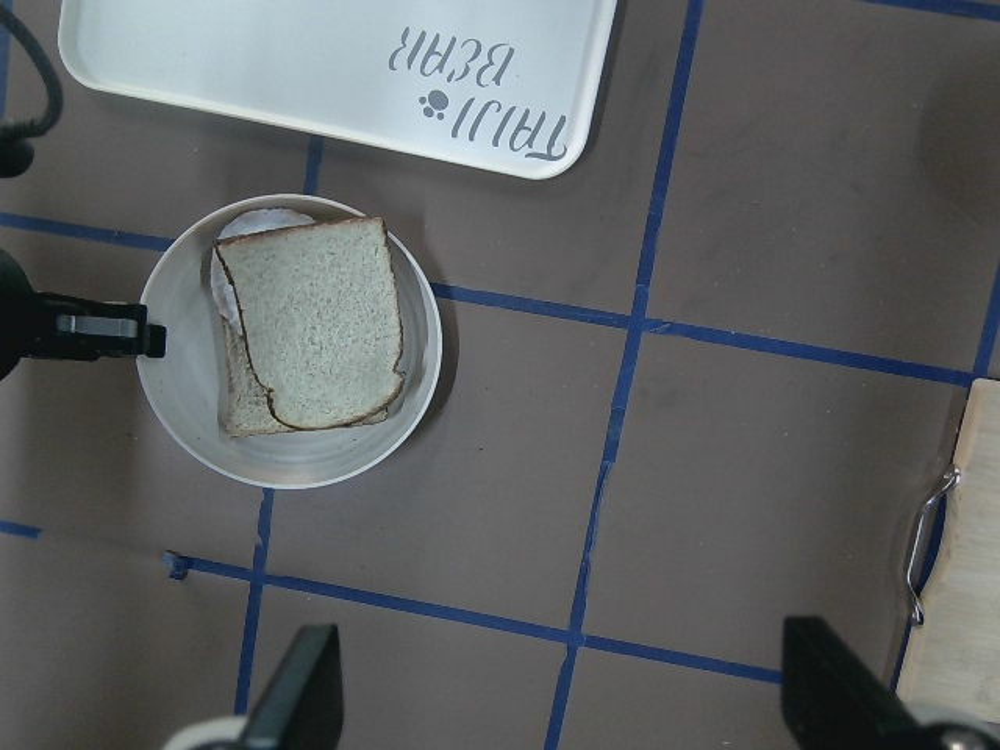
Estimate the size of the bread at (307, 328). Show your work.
Actual size ≈ 13.9 cm
Edges: (298, 225), (316, 429)
Apparent size = √((316 - 298)² + (429 - 225)²) = 205 px
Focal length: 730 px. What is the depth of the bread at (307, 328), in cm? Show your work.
Depth = focal length × actual size / apparent size = 730 × 13.9 / 205 = 49.5 cm
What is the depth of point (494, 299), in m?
0.521
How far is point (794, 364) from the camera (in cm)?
51.0
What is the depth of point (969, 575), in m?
0.507
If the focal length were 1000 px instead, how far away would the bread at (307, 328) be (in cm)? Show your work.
Depth = focal length × actual size / apparent size = 1000 × 13.9 / 205 = 67.8 cm
